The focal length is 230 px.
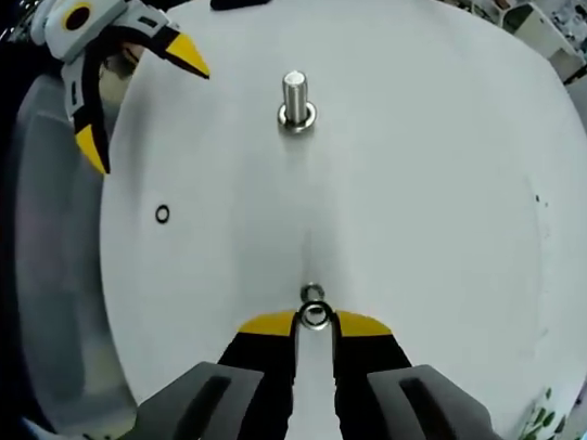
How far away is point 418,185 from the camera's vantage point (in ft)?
0.649

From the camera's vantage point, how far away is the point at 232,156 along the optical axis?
0.686 ft

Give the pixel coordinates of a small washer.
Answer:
(316, 320)

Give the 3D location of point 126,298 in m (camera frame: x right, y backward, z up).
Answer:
(-0.185, -0.194, -0.087)

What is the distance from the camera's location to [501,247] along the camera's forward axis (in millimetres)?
183

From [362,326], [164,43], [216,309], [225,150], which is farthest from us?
[225,150]

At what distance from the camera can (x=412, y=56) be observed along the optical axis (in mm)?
223

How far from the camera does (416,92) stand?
0.702ft

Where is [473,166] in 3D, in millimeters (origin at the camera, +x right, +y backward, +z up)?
(205, -198, 60)

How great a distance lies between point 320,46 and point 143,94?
245mm

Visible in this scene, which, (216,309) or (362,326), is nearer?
(362,326)

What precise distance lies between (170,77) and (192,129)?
11.0cm

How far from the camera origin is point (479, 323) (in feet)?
0.568

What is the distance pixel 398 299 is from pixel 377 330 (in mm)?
119

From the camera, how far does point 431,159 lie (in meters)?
0.201

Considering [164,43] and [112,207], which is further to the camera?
[112,207]

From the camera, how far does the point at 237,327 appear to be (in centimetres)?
18.7

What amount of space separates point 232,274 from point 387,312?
0.142 m
